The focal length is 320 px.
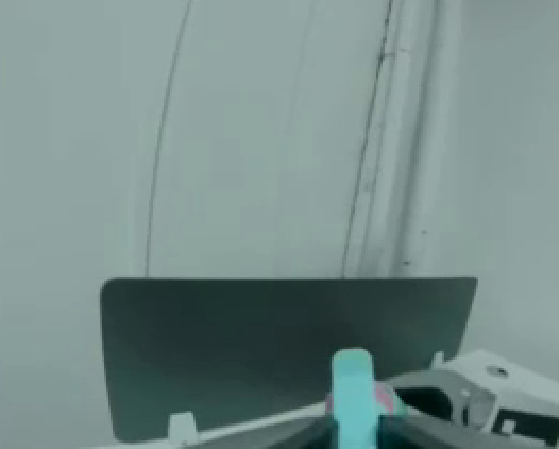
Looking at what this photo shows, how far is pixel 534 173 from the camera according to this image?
2.301ft

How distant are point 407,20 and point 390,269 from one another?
0.716 m

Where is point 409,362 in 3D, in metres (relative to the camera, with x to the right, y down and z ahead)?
(0.275, 0.302, 0.615)

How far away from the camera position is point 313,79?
0.728 metres

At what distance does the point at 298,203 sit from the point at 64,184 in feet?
1.563

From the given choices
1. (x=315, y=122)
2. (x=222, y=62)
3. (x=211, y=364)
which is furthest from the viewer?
(x=315, y=122)

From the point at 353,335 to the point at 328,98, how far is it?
55.5cm

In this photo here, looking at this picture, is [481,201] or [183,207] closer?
[183,207]

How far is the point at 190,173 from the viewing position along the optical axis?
2.057ft

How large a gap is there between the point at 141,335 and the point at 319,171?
0.553 metres

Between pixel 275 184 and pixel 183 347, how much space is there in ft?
1.395

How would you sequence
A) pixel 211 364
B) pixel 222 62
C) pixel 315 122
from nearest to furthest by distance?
1. pixel 211 364
2. pixel 222 62
3. pixel 315 122

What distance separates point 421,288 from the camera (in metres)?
0.590

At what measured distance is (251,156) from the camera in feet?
2.250

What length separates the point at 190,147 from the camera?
2.030 ft

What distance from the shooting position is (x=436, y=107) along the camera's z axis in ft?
2.873

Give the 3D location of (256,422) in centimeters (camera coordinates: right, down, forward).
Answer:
(-4.8, 31.3, 46.3)

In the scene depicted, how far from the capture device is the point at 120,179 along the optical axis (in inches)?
22.20

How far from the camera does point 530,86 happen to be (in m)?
0.723

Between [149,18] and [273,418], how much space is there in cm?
72.8

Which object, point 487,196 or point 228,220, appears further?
point 487,196

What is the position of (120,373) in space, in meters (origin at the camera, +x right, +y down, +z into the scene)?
(-0.201, 0.175, 0.360)

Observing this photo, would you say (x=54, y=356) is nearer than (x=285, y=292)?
No
